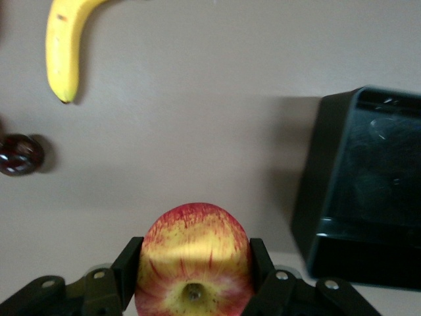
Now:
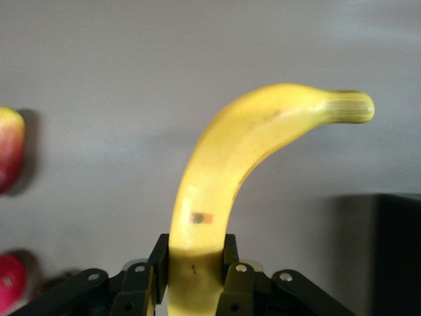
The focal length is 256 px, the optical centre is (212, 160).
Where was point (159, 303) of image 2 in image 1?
on the gripper
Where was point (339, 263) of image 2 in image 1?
[272, 155]
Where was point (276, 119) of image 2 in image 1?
out of view
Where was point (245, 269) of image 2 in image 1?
on the gripper
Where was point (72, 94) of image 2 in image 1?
out of view
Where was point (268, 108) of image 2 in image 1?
out of view
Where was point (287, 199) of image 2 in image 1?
[234, 92]
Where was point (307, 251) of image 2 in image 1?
[246, 142]
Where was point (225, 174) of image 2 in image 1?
out of view
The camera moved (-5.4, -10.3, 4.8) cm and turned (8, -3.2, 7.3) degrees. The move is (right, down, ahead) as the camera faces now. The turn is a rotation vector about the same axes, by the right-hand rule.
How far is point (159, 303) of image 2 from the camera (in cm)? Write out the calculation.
In image 1: it moves with the camera, so can't triangulate
Estimated depth ≈ 12.8 cm
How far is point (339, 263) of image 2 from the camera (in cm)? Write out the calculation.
In image 1: (272, 155)
Lens distortion: small
With the camera's turn undone = (272, 155) rotated by (-8, 3.2, -7.3) degrees = (289, 182)
Shift in y = 182 − 263 = -81 px
Pixels from centre = 182 − 160 = 22 px
Depth = (focal length × move down − pixels from centre × move ahead) / shift = (256 × (-10.3) − 22 × 4.8) / (-81) = (-2636.8 − 105.6) / (-81) = -2742.4 / (-81) = 33.9 cm
